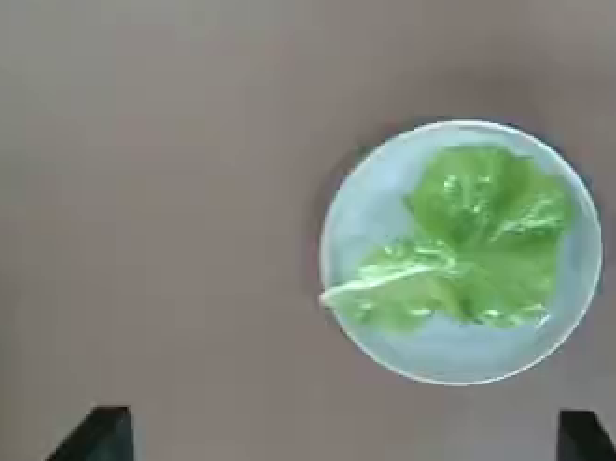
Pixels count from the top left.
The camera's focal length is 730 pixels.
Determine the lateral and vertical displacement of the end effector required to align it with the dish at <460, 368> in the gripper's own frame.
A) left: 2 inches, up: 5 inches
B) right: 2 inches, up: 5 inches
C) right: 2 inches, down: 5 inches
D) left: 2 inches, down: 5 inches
C
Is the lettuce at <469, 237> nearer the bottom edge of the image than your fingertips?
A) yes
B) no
B
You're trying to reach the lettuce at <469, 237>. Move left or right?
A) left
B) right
B
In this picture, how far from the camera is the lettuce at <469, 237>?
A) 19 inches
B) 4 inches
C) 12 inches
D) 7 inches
A
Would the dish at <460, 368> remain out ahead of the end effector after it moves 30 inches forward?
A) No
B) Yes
A
